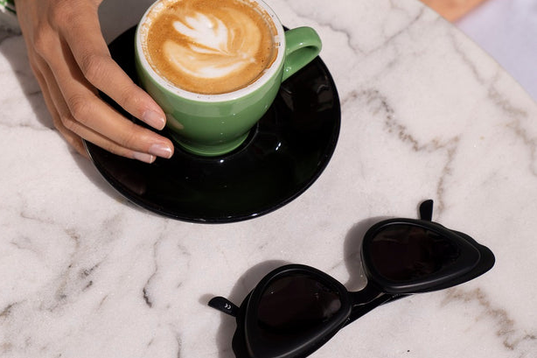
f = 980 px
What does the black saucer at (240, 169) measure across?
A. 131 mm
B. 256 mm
A
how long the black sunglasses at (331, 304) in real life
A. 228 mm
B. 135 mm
B
